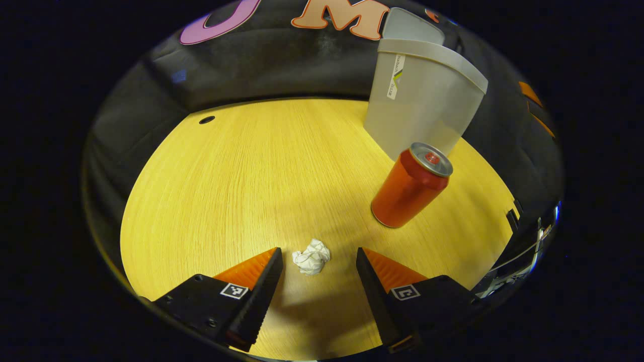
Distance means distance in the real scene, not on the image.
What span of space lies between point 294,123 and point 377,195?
0.279 meters

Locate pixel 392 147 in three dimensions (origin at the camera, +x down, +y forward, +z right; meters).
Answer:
(-0.089, 0.298, 0.143)

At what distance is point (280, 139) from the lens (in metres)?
0.308

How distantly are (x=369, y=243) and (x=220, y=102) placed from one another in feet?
2.027

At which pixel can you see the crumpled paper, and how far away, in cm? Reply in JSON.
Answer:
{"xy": [312, 256], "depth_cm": 15.2}

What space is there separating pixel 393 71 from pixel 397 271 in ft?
1.101

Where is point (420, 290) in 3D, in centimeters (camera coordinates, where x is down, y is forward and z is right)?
(7.0, 6.1, 5.8)

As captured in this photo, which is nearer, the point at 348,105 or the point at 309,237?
the point at 309,237

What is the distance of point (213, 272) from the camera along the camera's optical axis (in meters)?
0.127

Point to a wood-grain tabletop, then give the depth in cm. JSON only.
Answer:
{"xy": [241, 191], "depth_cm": 21.2}

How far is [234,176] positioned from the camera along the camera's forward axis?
22.9cm

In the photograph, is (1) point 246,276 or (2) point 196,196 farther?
(2) point 196,196

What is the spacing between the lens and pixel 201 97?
0.343 m

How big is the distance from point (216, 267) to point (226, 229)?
5.7cm

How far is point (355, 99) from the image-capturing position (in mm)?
522

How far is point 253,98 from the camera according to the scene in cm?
42.9

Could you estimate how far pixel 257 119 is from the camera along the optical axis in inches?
14.20

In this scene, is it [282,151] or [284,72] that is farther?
[284,72]

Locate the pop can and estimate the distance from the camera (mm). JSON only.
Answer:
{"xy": [410, 186], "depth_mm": 134}

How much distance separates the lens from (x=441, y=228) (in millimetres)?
198
